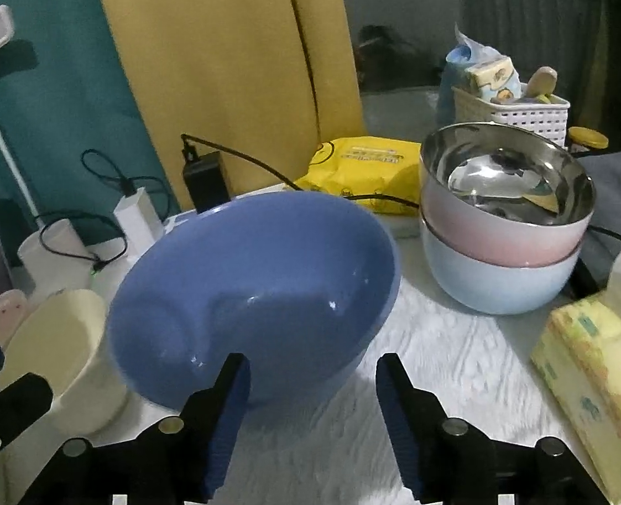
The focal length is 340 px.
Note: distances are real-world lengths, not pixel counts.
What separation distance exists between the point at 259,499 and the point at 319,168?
0.894ft

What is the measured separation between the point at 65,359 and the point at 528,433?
0.356m

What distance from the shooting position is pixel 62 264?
0.334 meters

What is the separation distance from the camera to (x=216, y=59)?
0.279m

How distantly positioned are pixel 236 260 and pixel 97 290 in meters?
0.217

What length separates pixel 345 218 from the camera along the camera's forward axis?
206 millimetres

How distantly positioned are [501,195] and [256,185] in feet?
0.869

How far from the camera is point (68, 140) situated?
12.55 inches

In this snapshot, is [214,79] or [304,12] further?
[214,79]

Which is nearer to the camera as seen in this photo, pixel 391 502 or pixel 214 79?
pixel 391 502

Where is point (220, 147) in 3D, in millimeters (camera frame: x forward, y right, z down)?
(328, -92, -108)

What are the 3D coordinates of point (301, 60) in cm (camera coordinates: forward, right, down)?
(29.1, -0.9, -18.6)

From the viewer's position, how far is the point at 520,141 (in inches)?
7.76

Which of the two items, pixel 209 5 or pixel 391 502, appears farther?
pixel 209 5

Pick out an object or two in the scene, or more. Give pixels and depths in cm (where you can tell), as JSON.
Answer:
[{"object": "pale blue bowl", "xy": [501, 288], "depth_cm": 17.4}, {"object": "white basket", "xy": [511, 114], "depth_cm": 24.3}, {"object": "tissue box", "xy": [615, 391]}, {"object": "big blue bowl", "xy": [255, 291], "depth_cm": 25.2}, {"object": "yellow pack", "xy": [361, 170], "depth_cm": 29.8}, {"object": "cream bowl", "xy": [63, 347], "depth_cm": 23.3}]

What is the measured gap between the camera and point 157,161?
38.1 centimetres

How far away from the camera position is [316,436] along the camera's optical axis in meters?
0.178

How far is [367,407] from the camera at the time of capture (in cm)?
18.7
